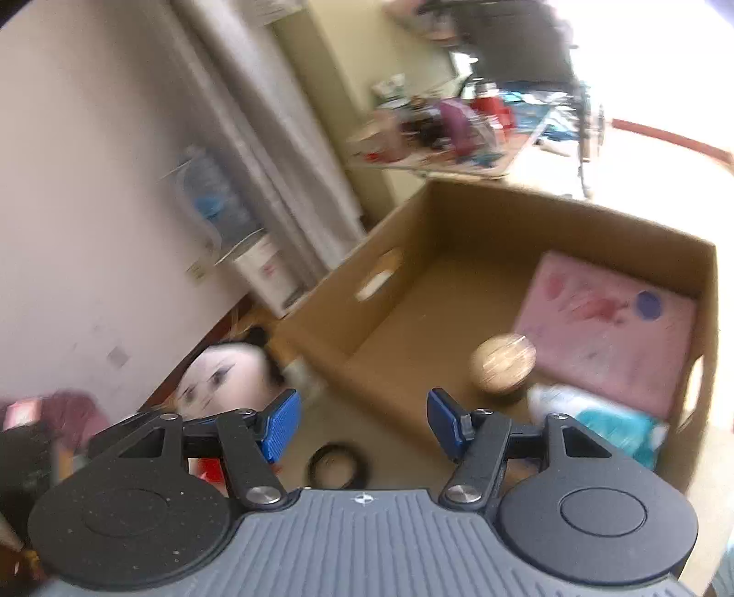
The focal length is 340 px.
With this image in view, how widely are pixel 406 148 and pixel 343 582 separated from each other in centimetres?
101.8

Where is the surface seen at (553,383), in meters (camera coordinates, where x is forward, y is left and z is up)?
(0.275, -0.171, -0.062)

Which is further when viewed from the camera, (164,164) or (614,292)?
(164,164)

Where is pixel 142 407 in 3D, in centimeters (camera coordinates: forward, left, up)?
(124.5, 95.5, -40.1)

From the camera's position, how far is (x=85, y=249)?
920 mm

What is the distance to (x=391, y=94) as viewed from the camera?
3.547ft

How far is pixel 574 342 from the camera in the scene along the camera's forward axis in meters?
0.279

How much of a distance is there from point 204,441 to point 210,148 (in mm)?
1154

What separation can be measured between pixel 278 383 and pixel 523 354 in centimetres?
24.2

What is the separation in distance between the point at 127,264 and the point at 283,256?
1.998ft

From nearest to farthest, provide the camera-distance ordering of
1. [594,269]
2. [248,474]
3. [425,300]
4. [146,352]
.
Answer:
[248,474] → [594,269] → [425,300] → [146,352]

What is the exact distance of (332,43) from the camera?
3.054 feet

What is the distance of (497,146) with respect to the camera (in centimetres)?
75.6

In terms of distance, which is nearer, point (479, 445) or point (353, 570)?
point (353, 570)

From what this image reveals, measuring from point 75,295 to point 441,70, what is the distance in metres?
1.796

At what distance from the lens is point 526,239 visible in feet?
1.184

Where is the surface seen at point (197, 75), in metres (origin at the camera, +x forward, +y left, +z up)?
(0.734, 0.476, 0.684)

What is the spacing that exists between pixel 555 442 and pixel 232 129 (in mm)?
1112

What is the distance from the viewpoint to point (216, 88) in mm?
803

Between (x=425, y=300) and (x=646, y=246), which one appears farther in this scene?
(x=425, y=300)

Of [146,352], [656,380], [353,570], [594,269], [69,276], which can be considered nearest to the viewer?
[353,570]

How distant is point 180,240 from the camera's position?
1.170m

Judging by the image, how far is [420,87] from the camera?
1.245 m
